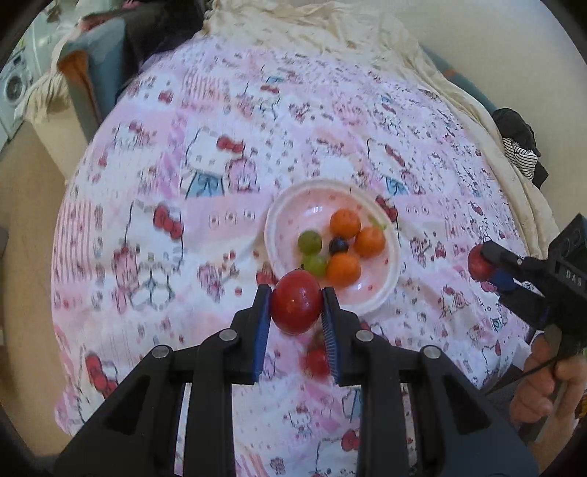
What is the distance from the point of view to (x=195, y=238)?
25.4 cm

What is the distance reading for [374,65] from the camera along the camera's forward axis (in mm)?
751

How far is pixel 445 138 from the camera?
0.555m

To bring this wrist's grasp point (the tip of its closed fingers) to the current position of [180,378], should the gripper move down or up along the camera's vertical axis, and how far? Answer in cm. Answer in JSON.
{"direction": "down", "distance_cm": 1.7}

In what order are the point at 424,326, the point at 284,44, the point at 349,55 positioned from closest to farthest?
1. the point at 424,326
2. the point at 284,44
3. the point at 349,55

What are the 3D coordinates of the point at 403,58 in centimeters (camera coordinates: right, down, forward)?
(61.2, -99.8, 86.6)

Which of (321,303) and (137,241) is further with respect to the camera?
(137,241)

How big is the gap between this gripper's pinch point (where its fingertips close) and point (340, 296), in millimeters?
163

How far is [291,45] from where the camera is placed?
2.056ft

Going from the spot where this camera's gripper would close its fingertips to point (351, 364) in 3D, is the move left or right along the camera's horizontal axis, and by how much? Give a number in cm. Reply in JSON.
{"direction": "right", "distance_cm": 2.0}

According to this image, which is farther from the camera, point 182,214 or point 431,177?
point 431,177

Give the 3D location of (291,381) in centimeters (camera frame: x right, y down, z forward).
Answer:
(-0.4, 16.1, 21.2)

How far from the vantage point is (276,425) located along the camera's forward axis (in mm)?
170

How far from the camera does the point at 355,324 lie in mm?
88

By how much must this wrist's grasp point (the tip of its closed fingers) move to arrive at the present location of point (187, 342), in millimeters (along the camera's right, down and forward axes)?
(-108, 73, 60)

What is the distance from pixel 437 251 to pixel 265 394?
0.357 meters

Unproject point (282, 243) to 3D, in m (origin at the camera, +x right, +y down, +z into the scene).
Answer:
(-0.016, 0.009, 0.283)

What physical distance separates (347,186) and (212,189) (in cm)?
19.7

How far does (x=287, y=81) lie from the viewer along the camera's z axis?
44.7cm

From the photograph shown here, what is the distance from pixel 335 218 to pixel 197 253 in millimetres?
182

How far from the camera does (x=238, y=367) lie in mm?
66

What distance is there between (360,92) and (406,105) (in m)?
0.201

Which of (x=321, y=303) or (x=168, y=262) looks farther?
(x=168, y=262)

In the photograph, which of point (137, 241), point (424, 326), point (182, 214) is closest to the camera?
point (137, 241)

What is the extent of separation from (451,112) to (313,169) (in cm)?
82.5

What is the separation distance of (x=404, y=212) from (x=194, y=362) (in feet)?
1.229

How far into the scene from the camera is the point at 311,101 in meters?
0.433
